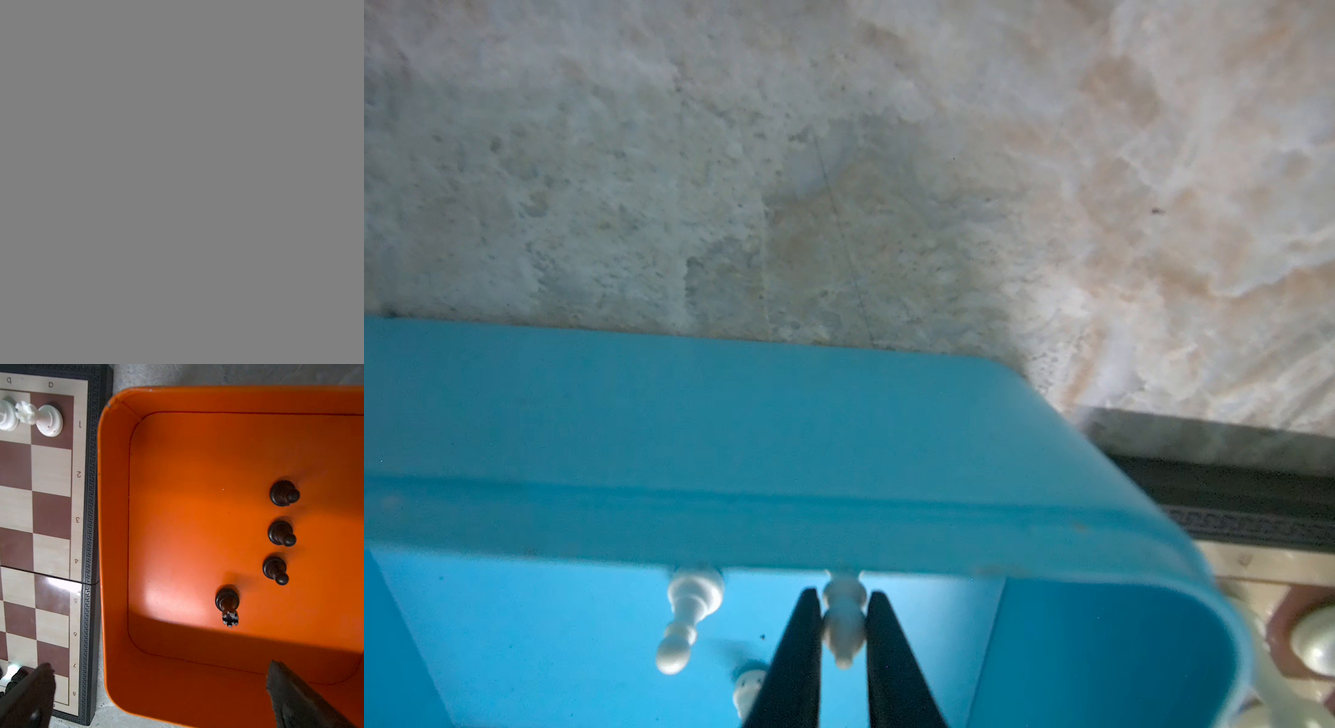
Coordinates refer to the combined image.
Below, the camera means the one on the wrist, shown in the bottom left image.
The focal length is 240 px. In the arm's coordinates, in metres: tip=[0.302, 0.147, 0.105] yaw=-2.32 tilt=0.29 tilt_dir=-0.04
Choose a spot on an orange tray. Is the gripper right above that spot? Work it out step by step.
Orange tray: pixel (113, 518)
Where the gripper would land: (180, 579)
Offset right in the image ≈ -0.039 m
Offset up in the image ≈ 0.050 m
Image right, in the arm's axes = (cos(yaw), sin(yaw)) = (cos(-2.32), sin(-2.32)) = (-0.681, -0.732)
Image up, in the arm's axes = (-sin(yaw), cos(yaw)) = (0.732, -0.681)
Move = offset right × image right + offset up × image up = -0.039 × (-0.681, -0.732) + 0.050 × (0.732, -0.681) = (0.063, -0.006) m
Target = tip + move = (0.302, 0.147) + (0.063, -0.006) = (0.365, 0.141) m
Length of the move = √(0.063² + (-0.006)²) = 0.063 m
Lined up (within 0.02 m)? 0.063 ≥ 0.02, so no
